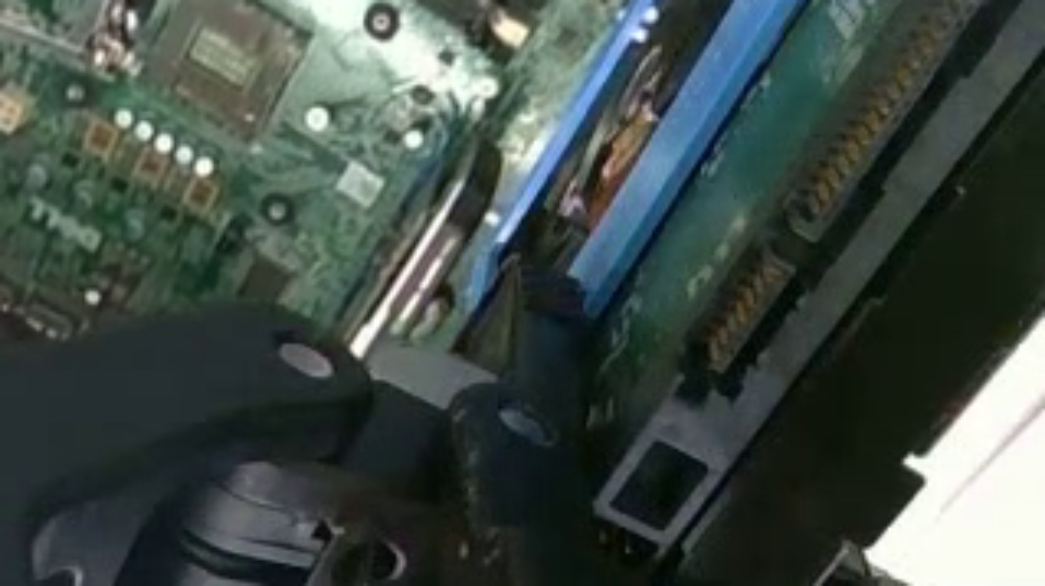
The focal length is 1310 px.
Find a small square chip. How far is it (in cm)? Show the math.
Pixel: (227, 57)
Edges: (167, 22), (283, 90)
Span in pixels = √((283 - 167)² + (90 - 22)²) = 134 px
True span ≈ 4.1 cm
Distance = focal length × true span / span in pixels = 1310 × 4.1 / 134 = 40.1 cm
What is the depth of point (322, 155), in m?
0.43
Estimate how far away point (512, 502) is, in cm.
10.5
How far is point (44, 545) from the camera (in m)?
0.09
